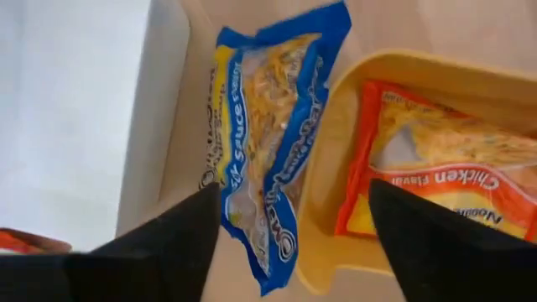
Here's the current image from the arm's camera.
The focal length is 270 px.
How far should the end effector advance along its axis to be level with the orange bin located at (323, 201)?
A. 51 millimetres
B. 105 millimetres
B
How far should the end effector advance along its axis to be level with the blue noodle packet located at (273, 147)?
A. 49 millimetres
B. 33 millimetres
B
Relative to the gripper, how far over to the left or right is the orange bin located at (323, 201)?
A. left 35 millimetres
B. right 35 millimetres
B
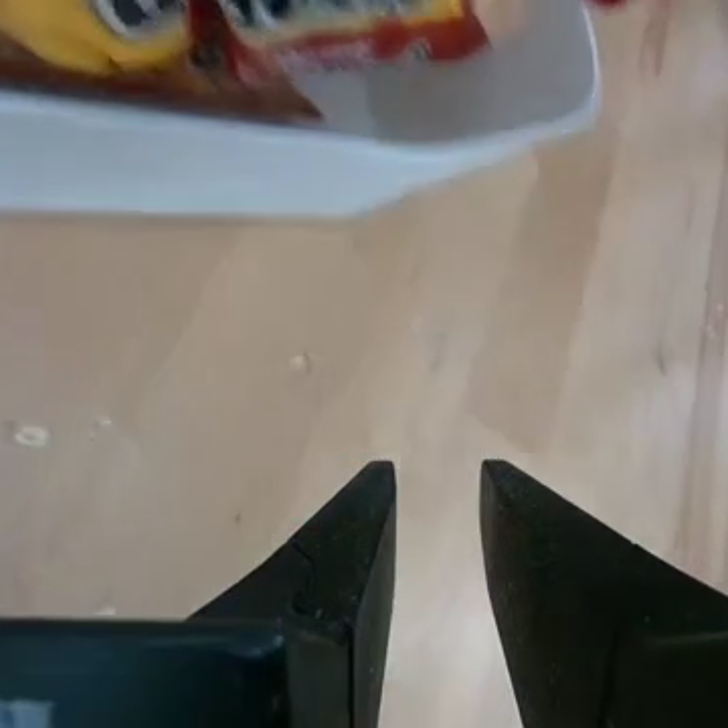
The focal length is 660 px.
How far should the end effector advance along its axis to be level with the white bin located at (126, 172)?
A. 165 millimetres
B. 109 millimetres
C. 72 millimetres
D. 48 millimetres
D
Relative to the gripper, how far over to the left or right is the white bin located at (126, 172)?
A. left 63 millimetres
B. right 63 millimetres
A
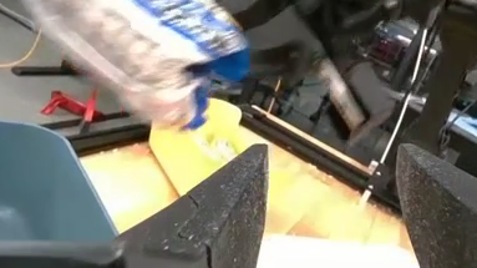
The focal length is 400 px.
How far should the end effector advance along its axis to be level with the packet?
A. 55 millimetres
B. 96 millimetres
B
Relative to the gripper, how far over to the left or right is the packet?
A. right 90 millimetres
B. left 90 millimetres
B
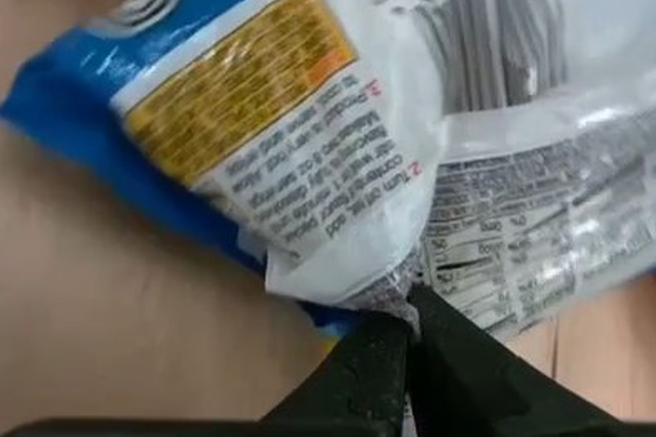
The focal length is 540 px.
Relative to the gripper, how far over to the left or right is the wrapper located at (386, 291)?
left 4 millimetres
